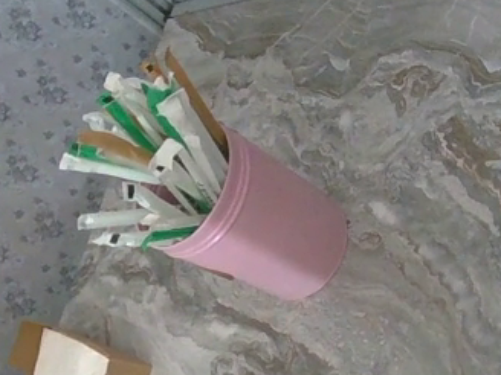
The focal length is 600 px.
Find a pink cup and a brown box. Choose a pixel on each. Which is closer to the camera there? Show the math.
Pink cup: at (274, 232), depth ~ 46.2 cm
Brown box: at (127, 374), depth ~ 62.9 cm
Depths: 46.2 < 62.9
Closer to the camera: pink cup
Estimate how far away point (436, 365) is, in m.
0.441
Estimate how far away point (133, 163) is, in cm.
42.1
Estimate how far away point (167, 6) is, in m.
0.875
